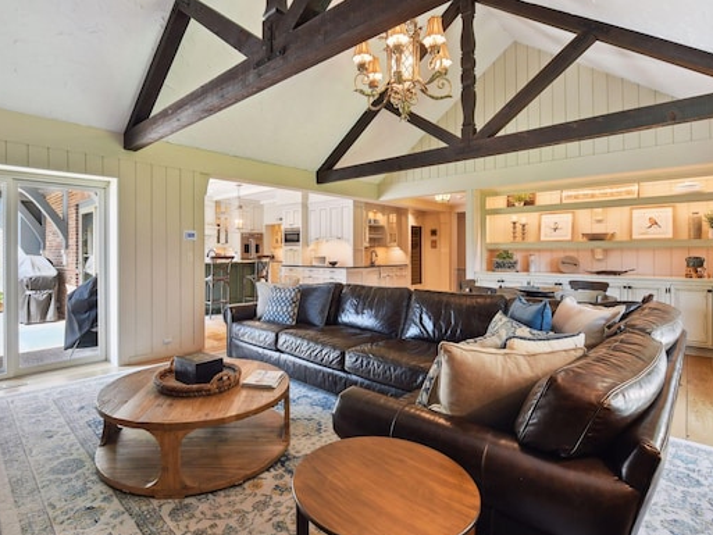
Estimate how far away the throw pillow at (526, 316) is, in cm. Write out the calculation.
Endpoints: (506, 313), (552, 313)
Real span ≈ 31.3 cm
Apparent span = 552 − 506 = 46 px
Focal length ≈ 390 px
Depth = focal length × real span ÷ apparent span = 390 × 31.3 ÷ 46 = 265.4 cm
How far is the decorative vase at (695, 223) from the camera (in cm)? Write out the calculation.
Endpoints: (695, 211), (695, 239)
Real span ≈ 37.1 cm
Apparent span = 239 − 211 = 28 px
Depth = focal length × real span ÷ apparent span = 390 × 37.1 ÷ 28 = 516.8 cm
